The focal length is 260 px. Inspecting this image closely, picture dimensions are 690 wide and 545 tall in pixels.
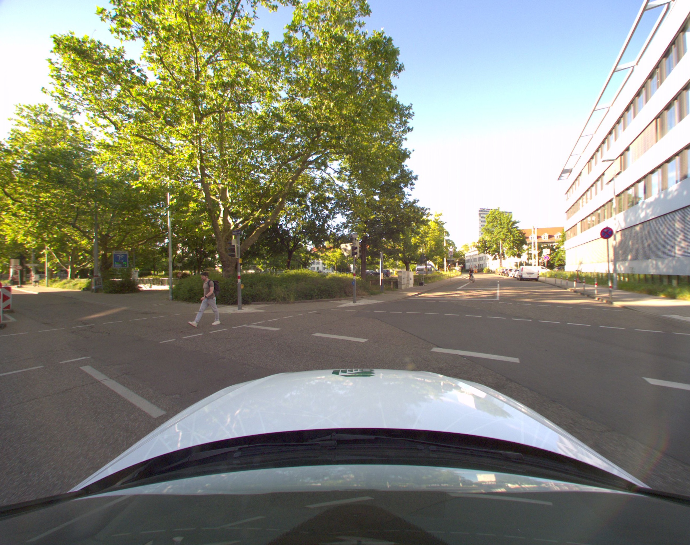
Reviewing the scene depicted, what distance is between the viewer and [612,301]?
11.9 m

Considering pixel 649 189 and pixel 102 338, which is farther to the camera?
pixel 649 189

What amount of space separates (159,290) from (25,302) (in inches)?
749

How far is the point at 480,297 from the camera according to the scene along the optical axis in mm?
13781

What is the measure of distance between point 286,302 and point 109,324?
6.52 metres

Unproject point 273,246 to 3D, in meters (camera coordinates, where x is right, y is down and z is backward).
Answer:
(-7.60, -2.37, -25.60)

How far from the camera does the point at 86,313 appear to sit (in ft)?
37.3

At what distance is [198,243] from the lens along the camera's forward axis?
33318 millimetres

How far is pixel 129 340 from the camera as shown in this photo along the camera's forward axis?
248 inches

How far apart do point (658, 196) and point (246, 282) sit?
2944 cm

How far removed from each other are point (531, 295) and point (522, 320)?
29.1 ft

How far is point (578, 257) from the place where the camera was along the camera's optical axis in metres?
44.0

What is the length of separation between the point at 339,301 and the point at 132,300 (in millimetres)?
13644

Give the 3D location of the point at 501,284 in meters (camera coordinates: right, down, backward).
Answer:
(14.27, 1.25, -24.24)

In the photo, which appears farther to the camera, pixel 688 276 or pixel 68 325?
pixel 688 276

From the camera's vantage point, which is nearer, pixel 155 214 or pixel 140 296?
pixel 140 296

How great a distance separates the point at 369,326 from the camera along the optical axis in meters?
7.43

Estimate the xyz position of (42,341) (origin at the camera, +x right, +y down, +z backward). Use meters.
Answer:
(-7.51, 1.70, -6.32)

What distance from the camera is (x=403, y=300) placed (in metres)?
13.9

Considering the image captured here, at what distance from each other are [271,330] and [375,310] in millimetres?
4728

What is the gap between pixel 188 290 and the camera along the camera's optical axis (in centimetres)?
1422

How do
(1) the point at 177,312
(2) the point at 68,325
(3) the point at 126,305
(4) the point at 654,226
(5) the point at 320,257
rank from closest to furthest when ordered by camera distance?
(2) the point at 68,325 → (1) the point at 177,312 → (3) the point at 126,305 → (4) the point at 654,226 → (5) the point at 320,257

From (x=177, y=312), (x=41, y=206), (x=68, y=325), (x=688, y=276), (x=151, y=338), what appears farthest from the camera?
(x=41, y=206)
